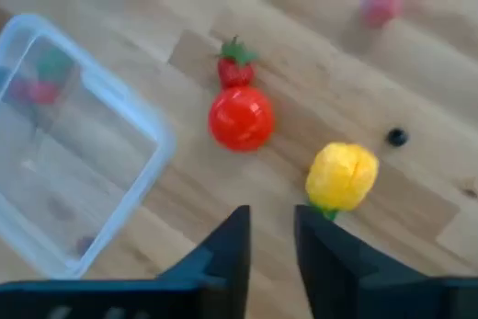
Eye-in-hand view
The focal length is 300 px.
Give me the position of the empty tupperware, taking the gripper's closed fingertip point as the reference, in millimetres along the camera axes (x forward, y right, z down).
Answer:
[217, -281, -70]
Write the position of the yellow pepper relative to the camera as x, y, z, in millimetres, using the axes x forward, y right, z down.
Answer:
[223, 70, 8]
